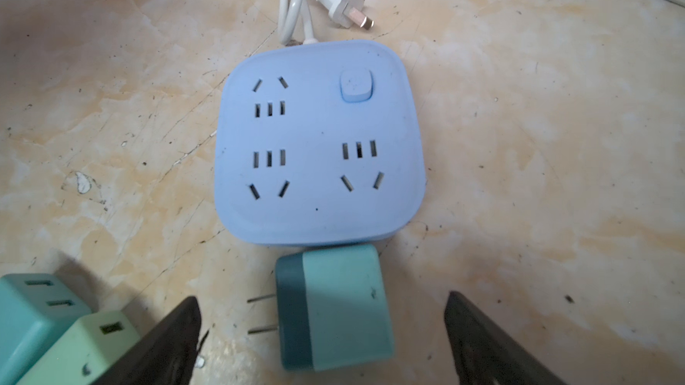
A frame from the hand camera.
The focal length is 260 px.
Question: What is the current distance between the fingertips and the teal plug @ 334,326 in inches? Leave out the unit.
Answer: 0.5

